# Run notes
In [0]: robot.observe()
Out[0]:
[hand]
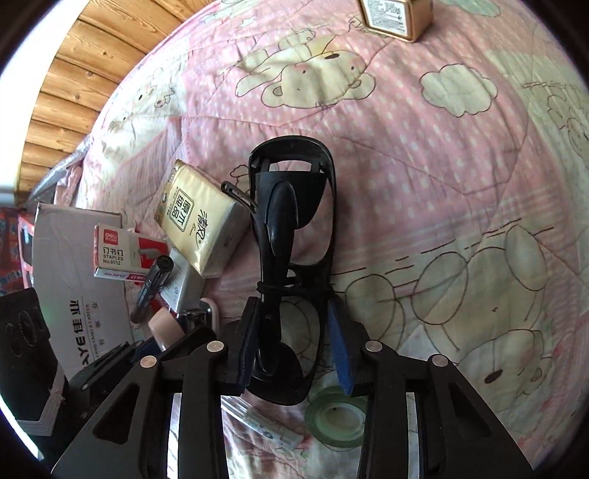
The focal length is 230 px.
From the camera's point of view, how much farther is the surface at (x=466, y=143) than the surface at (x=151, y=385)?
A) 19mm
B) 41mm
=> B)
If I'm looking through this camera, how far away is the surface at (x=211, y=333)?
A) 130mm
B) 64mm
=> A)
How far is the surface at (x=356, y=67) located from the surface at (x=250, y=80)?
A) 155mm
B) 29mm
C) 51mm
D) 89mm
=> D)
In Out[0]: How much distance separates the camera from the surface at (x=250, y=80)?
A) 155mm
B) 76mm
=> A)
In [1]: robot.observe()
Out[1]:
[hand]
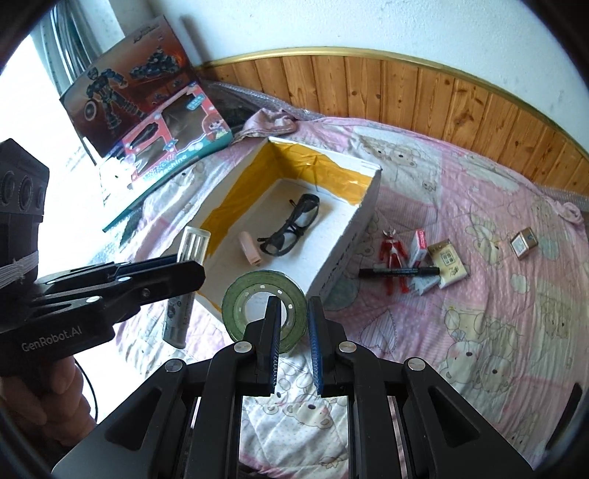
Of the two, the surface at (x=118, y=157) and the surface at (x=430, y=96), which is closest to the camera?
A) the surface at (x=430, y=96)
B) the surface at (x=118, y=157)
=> A)
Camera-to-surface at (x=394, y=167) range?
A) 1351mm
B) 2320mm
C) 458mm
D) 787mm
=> C)
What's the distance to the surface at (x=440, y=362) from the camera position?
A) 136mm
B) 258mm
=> B)
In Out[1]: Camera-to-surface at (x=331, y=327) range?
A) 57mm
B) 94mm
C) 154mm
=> B)
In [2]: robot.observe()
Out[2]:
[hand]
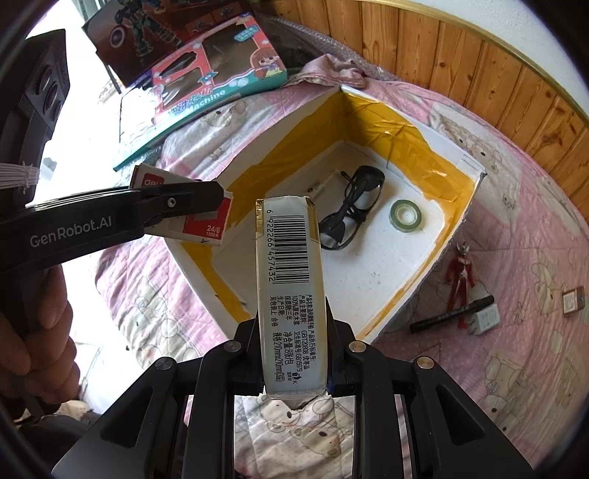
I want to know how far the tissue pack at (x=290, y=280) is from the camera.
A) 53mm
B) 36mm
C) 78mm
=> C)
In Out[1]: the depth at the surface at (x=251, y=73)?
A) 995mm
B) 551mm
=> B)
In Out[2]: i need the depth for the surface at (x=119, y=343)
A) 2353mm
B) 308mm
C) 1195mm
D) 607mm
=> B)
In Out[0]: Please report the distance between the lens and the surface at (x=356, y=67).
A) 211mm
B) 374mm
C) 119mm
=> C)
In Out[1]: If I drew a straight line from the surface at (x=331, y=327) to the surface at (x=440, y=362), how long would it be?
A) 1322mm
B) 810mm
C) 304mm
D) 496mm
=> C)
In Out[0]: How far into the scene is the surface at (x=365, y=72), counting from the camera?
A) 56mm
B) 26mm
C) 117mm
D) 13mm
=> C)
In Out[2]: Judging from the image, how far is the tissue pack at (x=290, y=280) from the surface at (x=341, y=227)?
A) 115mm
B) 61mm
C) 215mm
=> C)
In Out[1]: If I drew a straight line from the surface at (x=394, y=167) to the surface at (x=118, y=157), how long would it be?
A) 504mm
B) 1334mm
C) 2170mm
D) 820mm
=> D)
